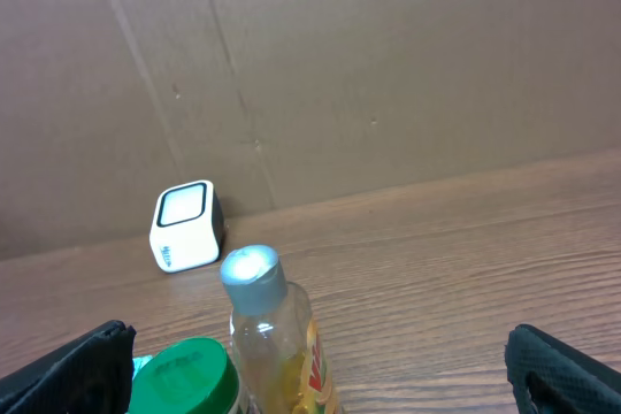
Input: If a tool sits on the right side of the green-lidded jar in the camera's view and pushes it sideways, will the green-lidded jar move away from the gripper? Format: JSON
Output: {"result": "yes"}
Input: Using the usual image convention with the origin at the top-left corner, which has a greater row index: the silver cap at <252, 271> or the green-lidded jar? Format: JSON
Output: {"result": "the green-lidded jar"}
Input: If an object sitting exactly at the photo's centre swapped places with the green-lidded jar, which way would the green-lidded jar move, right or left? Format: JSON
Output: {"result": "right"}
